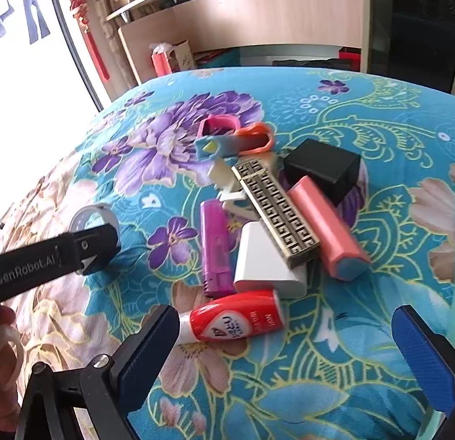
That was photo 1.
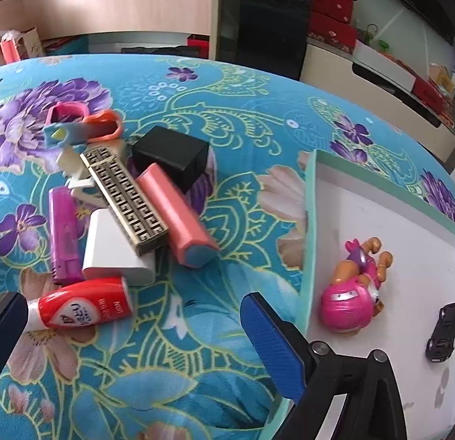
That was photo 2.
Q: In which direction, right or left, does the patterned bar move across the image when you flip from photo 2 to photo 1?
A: right
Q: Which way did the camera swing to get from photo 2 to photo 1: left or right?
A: left
